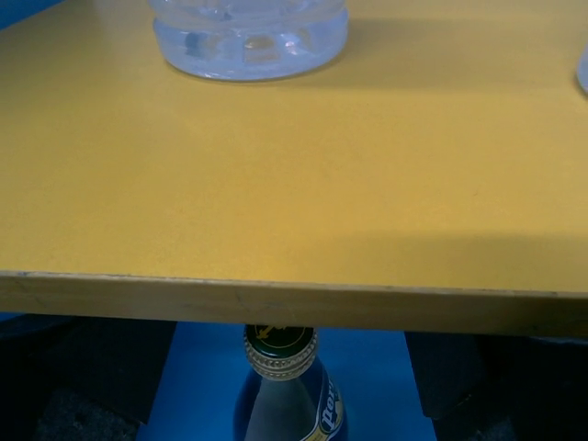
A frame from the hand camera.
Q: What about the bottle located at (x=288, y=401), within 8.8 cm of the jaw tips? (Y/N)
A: Y
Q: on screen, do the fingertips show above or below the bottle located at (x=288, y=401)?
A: above
